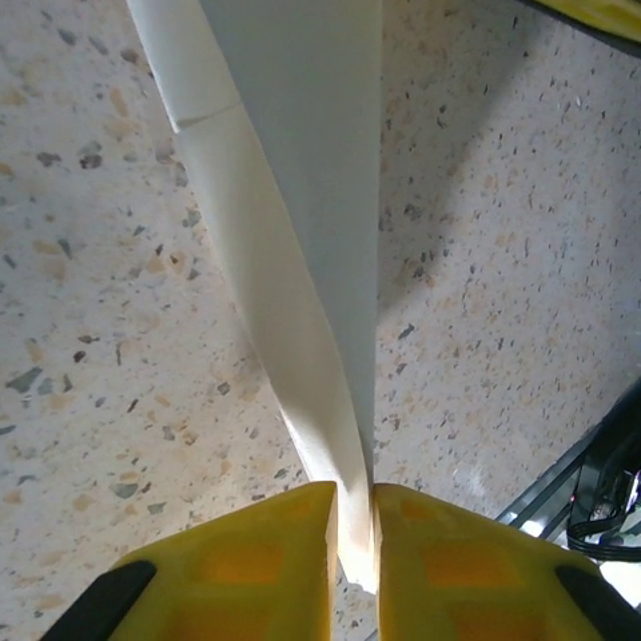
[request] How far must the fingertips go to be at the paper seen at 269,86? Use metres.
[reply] 0.07 metres
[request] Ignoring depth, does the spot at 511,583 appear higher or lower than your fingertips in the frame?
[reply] lower
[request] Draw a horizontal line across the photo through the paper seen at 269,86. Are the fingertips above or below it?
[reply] below
